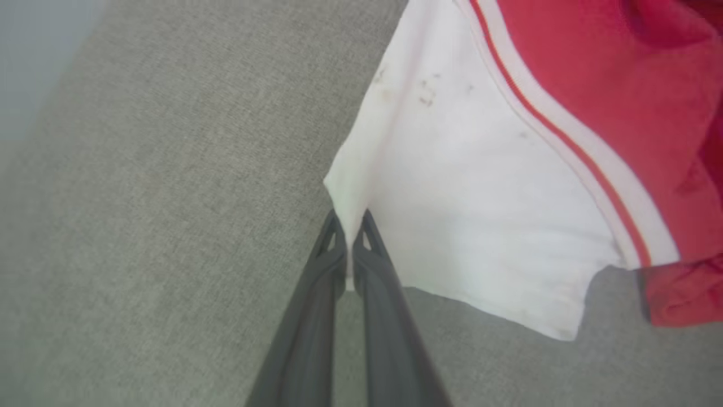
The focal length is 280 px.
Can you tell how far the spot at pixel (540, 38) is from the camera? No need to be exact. 12 cm
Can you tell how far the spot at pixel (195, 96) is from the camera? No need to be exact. 15 cm
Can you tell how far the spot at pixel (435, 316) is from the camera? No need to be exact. 12 cm
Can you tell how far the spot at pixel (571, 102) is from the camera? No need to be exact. 12 cm
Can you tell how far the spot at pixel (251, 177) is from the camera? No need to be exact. 14 cm
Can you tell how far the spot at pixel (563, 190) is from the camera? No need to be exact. 11 cm
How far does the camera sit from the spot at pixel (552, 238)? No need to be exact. 11 cm
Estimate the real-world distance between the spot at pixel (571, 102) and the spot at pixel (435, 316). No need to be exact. 11 cm
